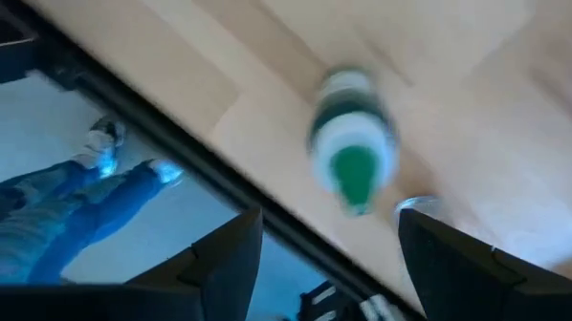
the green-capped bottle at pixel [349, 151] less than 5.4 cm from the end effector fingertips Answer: yes
